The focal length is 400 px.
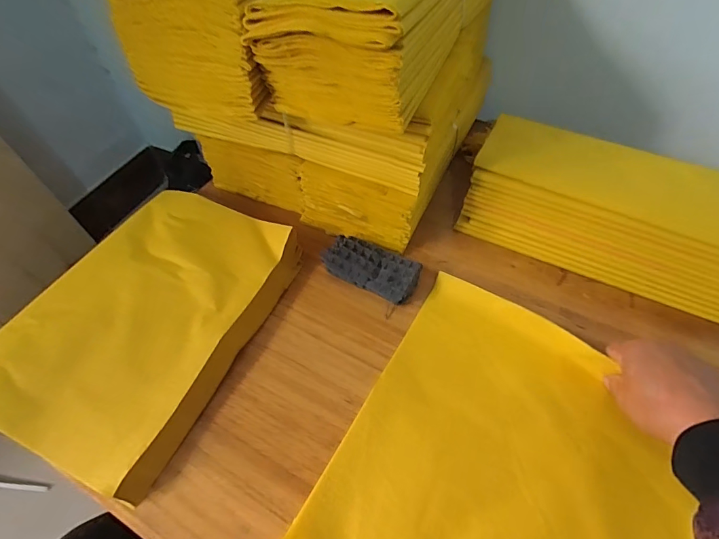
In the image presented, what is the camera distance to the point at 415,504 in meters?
0.333

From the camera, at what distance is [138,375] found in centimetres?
38.5

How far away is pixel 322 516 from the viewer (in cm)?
32.9

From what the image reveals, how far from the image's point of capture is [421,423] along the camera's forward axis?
0.366 meters

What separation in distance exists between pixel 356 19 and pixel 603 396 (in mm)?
382

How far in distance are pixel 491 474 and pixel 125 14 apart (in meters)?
0.524

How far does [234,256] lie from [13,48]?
29.99 inches

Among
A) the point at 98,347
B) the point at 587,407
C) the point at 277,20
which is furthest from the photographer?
the point at 98,347

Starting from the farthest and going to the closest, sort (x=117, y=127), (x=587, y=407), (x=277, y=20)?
(x=117, y=127) > (x=587, y=407) > (x=277, y=20)

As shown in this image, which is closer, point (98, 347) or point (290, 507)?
point (290, 507)

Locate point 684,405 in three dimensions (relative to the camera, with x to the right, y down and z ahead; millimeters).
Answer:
(237, 99, 284)

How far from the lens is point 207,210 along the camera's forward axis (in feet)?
1.674

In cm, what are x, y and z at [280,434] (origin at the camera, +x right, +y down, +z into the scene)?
(-7.2, 15.2, 37.3)

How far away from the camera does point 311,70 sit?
0.346 m

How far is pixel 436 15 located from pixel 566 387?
1.157ft

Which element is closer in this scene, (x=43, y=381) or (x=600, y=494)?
(x=600, y=494)

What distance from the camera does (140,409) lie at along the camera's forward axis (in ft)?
1.199

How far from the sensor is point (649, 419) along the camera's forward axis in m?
0.301

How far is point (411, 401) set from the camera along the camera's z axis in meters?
0.376

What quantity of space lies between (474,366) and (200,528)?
0.890 feet

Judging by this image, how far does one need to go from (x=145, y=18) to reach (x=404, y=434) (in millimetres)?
441

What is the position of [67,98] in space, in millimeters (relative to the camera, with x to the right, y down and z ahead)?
(-658, -386, 938)

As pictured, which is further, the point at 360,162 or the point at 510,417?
the point at 360,162
